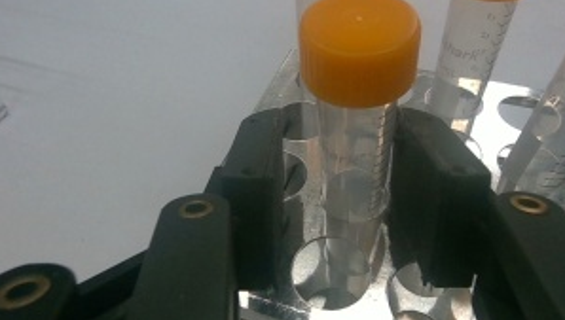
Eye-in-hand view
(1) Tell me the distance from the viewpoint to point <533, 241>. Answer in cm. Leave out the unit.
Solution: 6.0
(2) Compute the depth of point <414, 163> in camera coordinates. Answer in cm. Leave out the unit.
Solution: 8.5
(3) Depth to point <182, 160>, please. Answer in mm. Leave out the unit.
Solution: 227
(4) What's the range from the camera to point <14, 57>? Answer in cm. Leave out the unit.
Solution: 30.6
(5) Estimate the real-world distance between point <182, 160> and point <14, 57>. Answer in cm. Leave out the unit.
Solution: 17.7
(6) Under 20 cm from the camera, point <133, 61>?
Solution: no
